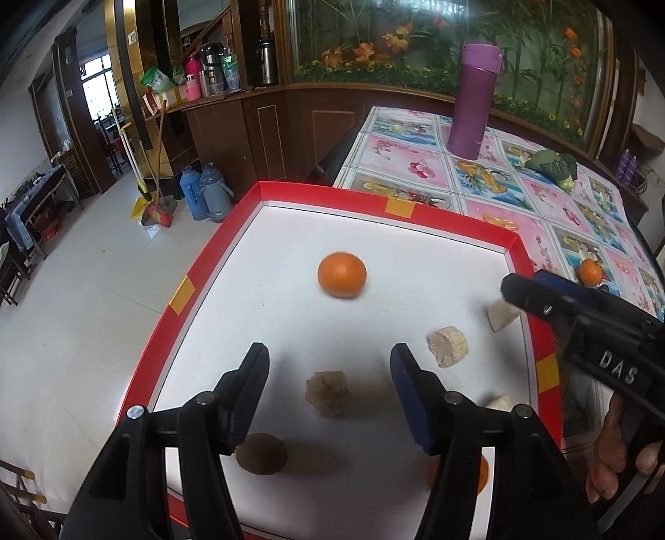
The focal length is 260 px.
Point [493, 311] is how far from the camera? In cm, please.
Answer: Approx. 16.9 centimeters
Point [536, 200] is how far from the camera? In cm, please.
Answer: Approx. 30.3 centimeters
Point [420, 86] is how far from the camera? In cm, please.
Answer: Approx. 95.7 centimeters
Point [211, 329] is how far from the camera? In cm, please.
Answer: Approx. 16.3 centimeters
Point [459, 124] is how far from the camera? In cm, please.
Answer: Approx. 33.6 centimeters
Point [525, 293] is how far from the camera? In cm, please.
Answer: Approx. 11.5 centimeters
